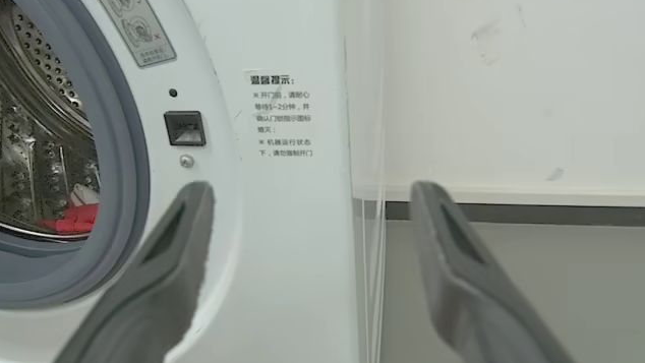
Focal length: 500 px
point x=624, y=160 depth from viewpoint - 89 centimeters
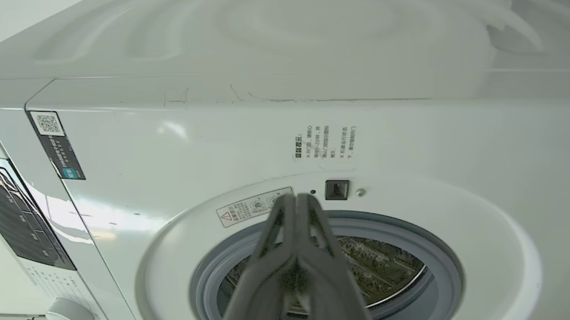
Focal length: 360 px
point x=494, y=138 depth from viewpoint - 28 centimeters
